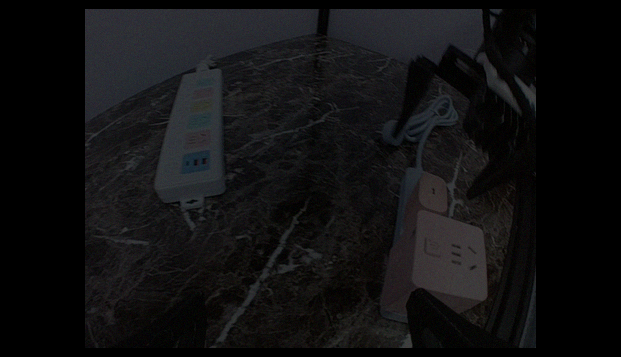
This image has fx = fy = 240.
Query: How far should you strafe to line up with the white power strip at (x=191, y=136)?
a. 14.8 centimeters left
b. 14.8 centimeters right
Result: a
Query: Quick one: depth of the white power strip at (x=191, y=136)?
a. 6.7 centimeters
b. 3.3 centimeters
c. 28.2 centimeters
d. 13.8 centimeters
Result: c
